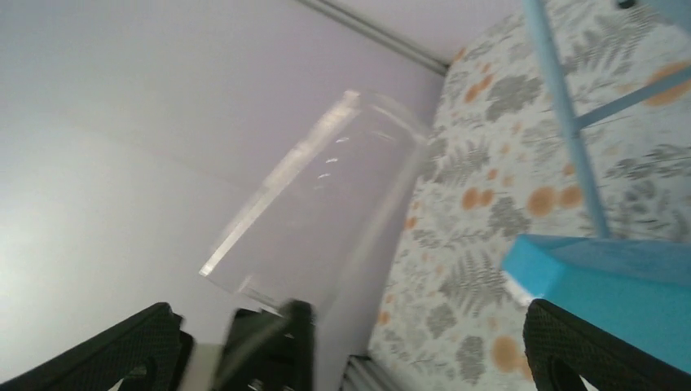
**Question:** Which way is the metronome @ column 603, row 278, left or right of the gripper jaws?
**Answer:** right

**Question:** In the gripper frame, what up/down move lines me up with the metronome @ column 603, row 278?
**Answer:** down by 0.04 metres

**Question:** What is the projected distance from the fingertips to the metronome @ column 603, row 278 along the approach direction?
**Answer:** 0.08 metres

